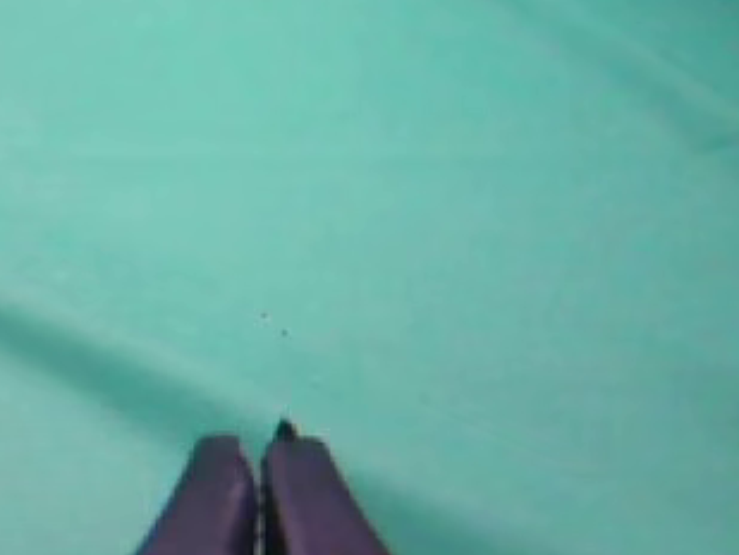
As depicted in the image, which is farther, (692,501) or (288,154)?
(288,154)

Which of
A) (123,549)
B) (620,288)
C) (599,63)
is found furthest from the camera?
(599,63)

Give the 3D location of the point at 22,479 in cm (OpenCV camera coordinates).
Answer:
(-8.1, 4.7, 27.4)

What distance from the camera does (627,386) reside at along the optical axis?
309 mm

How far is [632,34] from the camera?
1.439 ft

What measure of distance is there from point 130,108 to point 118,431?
140 millimetres

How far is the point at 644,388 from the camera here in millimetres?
309

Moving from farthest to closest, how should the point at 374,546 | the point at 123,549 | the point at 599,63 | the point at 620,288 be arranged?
the point at 599,63, the point at 620,288, the point at 123,549, the point at 374,546

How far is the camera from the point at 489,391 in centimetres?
30.5

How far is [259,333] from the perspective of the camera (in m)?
0.314

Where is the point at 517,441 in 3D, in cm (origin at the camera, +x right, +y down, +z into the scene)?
(3.5, 3.9, 29.4)

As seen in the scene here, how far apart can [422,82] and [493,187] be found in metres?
0.060

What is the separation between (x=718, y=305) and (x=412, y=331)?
0.085 meters

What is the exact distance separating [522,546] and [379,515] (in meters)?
0.032

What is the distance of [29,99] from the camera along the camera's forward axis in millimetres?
388

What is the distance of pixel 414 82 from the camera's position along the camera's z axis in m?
0.407

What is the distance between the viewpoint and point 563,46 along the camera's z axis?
0.430m

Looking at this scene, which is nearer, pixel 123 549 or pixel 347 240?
pixel 123 549

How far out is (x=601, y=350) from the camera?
31.8 cm

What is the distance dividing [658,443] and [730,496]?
0.019 meters

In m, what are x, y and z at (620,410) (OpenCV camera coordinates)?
(0.062, 0.032, 0.303)

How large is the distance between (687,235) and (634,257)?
0.065ft
